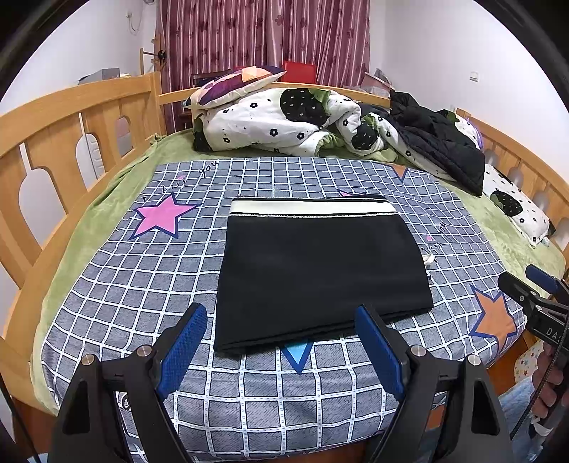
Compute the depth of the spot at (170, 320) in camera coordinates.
26.8 cm
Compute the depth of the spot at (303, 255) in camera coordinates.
33.1 cm
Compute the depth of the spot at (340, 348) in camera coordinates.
25.3 cm
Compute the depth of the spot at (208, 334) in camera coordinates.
26.0 cm
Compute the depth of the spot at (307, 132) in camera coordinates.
66.0 cm
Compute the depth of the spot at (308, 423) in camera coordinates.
18.4 cm
